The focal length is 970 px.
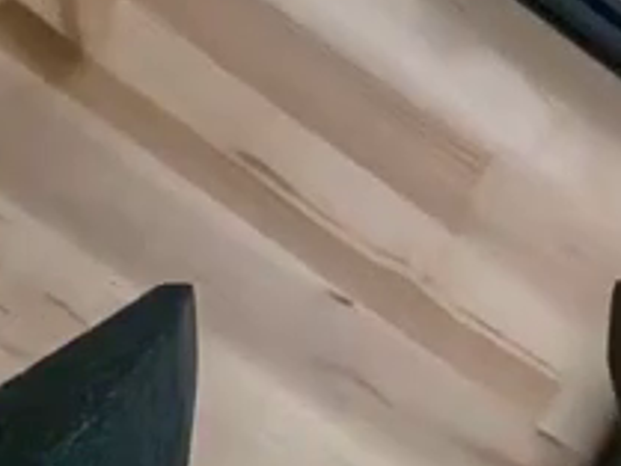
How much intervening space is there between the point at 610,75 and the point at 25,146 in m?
0.241

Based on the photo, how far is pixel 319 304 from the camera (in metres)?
0.378

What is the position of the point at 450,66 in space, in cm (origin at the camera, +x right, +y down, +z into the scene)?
(5.8, -6.9, 39.2)

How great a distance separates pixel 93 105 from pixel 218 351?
10.5cm

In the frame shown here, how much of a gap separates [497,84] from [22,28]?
19.0 centimetres

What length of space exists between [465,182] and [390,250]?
42 millimetres

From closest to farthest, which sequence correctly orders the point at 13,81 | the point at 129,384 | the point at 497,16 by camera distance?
the point at 129,384, the point at 13,81, the point at 497,16

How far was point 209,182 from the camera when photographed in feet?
1.220

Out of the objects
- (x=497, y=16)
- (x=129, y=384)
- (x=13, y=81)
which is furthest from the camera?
(x=497, y=16)

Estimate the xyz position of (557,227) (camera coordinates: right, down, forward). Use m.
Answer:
(0.102, -0.003, 0.398)

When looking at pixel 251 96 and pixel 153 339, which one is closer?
pixel 153 339

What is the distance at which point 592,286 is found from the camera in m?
0.400

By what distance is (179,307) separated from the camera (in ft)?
0.320

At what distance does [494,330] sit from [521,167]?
2.66 inches

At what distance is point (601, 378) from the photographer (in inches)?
15.71

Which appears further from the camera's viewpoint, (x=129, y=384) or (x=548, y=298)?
(x=548, y=298)

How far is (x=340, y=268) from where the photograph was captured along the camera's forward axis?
0.380 m

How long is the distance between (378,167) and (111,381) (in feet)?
1.021

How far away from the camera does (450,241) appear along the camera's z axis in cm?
38.9

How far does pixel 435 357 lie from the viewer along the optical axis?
38.6cm

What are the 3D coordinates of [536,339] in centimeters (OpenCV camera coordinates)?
(9.2, 4.3, 39.4)

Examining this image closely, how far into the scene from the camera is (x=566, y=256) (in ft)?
1.307
